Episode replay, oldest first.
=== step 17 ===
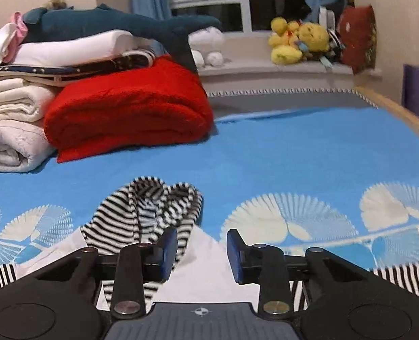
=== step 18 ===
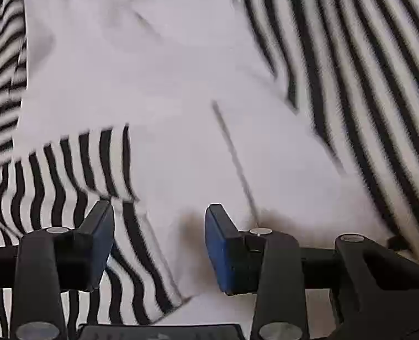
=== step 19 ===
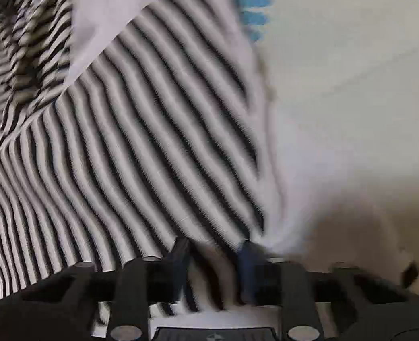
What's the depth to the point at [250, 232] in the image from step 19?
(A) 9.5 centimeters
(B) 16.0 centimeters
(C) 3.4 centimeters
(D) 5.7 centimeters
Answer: (B) 16.0 centimeters
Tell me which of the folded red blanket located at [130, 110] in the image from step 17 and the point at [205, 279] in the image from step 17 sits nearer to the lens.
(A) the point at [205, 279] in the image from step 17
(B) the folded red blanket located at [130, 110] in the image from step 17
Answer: (A) the point at [205, 279] in the image from step 17
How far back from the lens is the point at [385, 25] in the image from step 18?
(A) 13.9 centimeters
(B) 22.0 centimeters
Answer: (B) 22.0 centimeters
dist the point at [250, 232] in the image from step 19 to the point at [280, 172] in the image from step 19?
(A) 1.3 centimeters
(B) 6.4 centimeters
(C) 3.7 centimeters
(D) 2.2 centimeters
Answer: (C) 3.7 centimeters
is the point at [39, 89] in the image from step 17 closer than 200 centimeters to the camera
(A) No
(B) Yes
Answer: (B) Yes
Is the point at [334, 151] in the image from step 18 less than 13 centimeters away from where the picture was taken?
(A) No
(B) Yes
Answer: (A) No
